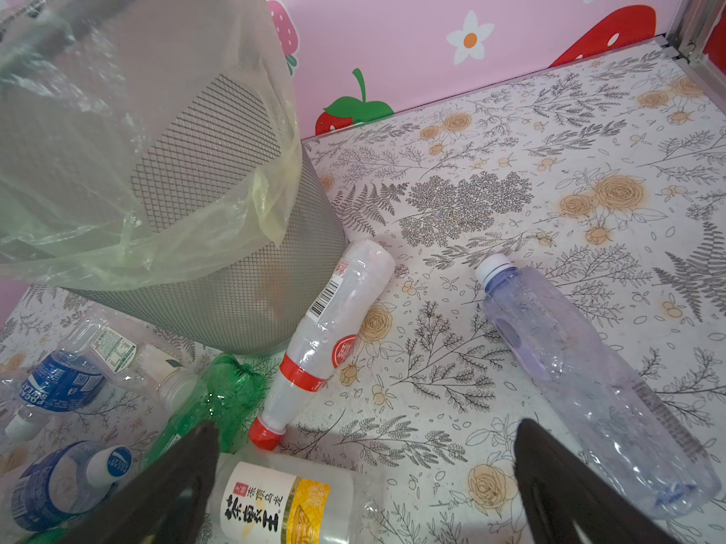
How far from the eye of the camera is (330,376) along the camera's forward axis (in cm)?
31.5

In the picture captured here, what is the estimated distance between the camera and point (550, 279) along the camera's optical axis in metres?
0.289

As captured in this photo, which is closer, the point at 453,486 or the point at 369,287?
the point at 453,486

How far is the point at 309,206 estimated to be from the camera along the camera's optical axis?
27.4 centimetres

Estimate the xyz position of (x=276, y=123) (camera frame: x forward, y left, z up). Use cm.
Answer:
(20.8, 5.9, 9.5)

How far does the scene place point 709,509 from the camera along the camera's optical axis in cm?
19.4

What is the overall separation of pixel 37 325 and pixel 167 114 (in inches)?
25.48

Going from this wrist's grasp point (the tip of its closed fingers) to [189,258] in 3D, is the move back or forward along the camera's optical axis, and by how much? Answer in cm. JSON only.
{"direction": "forward", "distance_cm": 9.4}

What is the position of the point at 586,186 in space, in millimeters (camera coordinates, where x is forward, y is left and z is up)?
(323, -241, 86)

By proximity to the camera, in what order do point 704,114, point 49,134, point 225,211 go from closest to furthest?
point 49,134, point 225,211, point 704,114

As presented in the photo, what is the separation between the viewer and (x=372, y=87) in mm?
503

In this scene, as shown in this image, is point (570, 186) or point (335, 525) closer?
point (335, 525)

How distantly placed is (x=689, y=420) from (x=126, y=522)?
31.9 cm

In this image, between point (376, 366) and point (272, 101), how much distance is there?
23.2 cm

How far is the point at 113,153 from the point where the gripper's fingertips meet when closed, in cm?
15.2

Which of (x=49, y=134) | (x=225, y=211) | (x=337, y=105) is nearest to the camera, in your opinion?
(x=49, y=134)

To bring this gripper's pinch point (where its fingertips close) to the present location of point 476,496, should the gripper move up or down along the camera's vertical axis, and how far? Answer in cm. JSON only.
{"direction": "down", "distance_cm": 10.9}

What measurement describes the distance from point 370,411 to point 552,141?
36.2cm

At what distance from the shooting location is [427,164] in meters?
0.419

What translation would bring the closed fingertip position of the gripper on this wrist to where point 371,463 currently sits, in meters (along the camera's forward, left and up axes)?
(0.170, -0.008, -0.105)

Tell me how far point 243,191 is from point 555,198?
317 mm

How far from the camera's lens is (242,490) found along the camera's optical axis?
0.233m

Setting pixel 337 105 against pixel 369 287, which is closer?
pixel 369 287

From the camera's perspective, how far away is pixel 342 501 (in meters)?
0.213

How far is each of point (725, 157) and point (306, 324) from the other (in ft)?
1.417

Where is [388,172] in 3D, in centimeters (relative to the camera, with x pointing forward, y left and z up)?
(43.6, -3.7, 13.3)

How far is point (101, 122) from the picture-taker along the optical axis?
0.126 metres
